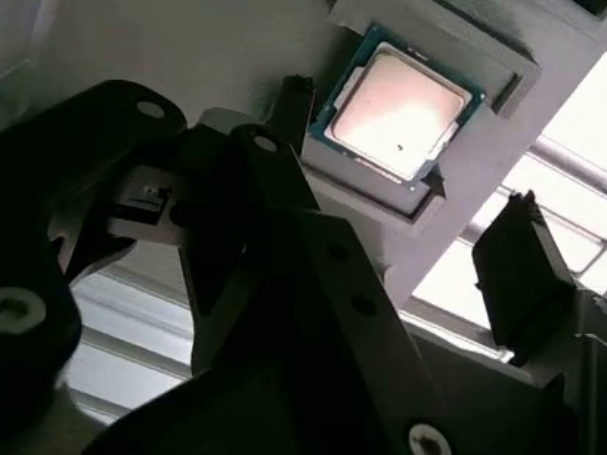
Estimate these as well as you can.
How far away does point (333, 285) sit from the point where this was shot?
about 3.2 inches
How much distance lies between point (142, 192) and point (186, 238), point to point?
about 0.5 inches
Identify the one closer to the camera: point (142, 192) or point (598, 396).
point (598, 396)
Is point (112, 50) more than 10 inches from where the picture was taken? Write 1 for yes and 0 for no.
0
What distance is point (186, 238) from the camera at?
about 4.4 inches
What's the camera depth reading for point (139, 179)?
about 4.0 inches
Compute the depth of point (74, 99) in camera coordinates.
about 4.1 inches
